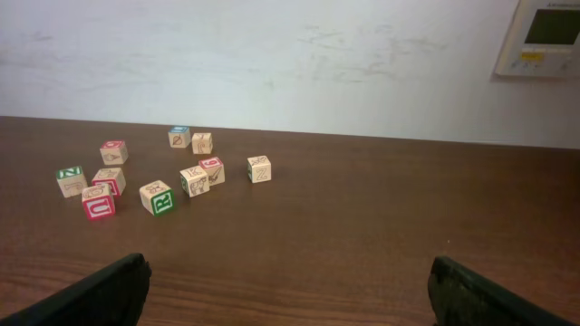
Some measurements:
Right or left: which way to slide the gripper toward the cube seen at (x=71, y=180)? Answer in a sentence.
Relative to my fingers, the cube seen at (x=71, y=180) is on my left.
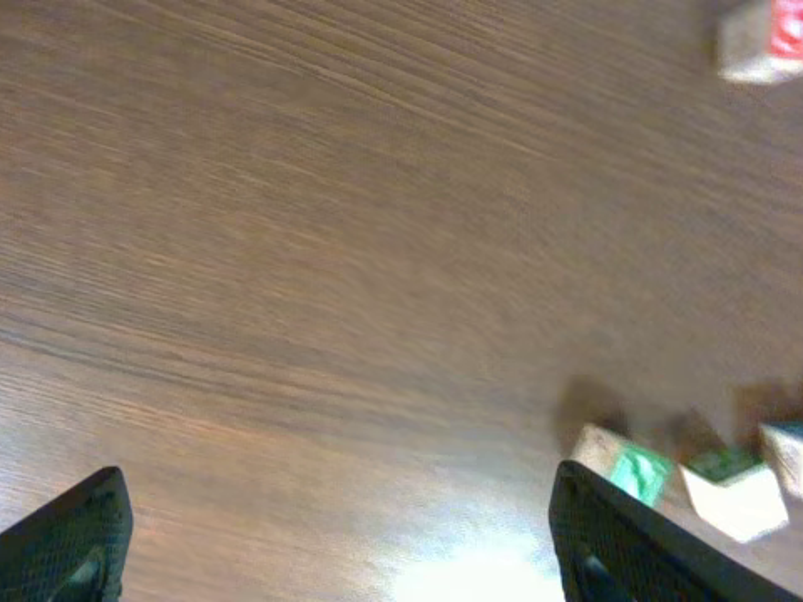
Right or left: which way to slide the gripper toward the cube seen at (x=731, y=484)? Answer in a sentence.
Relative to my fingers, the cube seen at (x=731, y=484) is on my right.
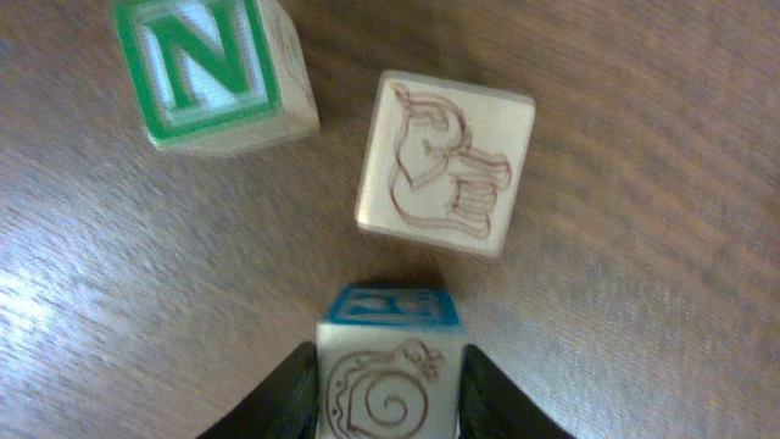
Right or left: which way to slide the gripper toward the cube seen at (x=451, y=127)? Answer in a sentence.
Relative to my fingers, the cube seen at (x=451, y=127) is on my right.
